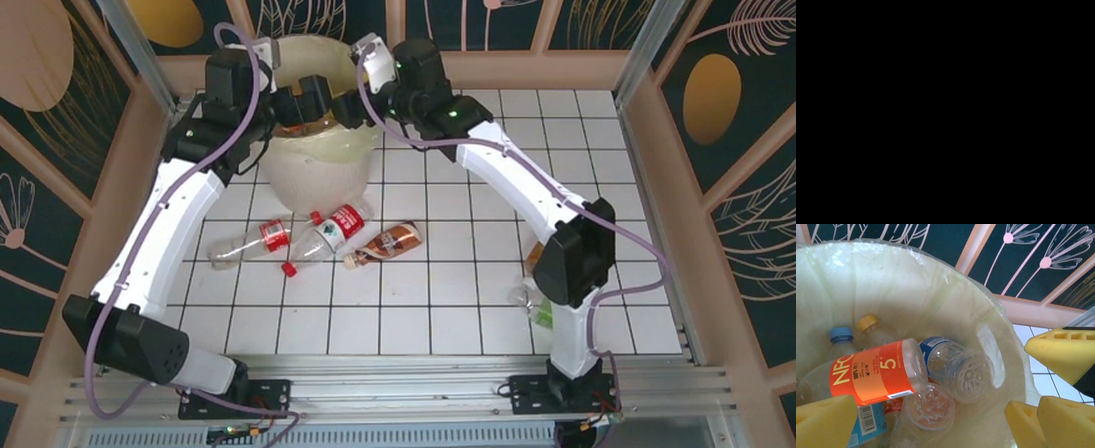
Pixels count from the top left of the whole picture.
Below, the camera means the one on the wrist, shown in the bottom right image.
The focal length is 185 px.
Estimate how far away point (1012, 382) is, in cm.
19.1
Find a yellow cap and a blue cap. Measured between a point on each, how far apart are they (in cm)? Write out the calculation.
Yellow cap: pixel (868, 322), depth ≈ 29.5 cm
Blue cap: pixel (841, 334), depth ≈ 27.3 cm
Difference in the image plane ≈ 3.8 cm
Depth difference = 29.5 − 27.3 = 2.2 cm
Total distance = √(difference in the image plane² + depth difference²) = √(3.8² + 2.2²) = 4.4 cm
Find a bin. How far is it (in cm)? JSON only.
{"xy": [936, 285], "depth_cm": 26.3}
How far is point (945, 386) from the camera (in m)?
0.22
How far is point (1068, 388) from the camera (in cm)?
61.9
